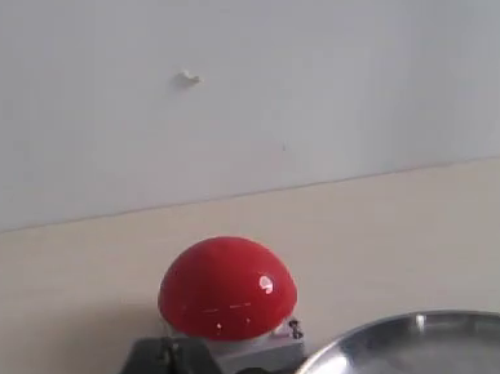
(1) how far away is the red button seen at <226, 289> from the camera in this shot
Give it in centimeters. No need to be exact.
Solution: 40 cm.
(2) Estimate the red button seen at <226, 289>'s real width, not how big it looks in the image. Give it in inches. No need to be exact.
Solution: 4 in.
